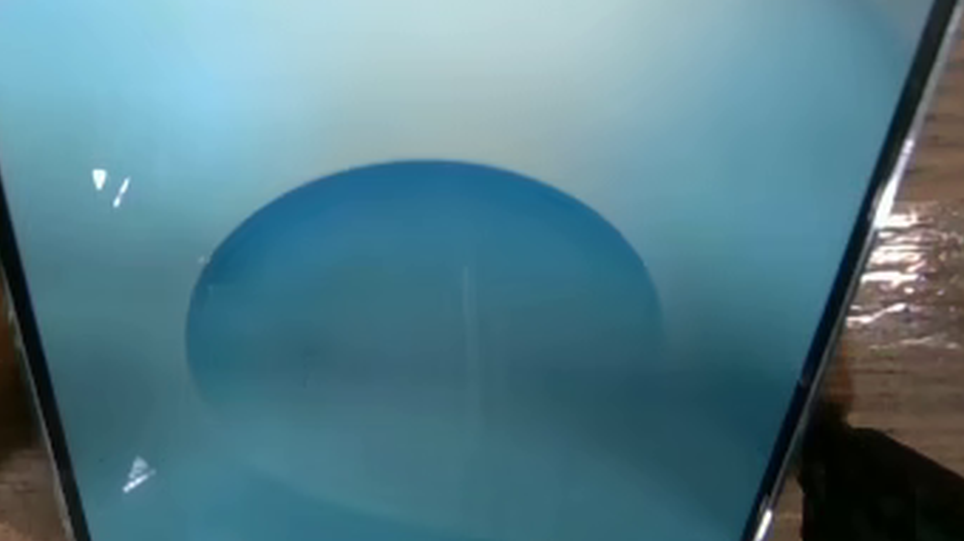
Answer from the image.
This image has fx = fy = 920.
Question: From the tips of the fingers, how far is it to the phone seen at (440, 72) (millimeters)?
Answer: about 48 mm

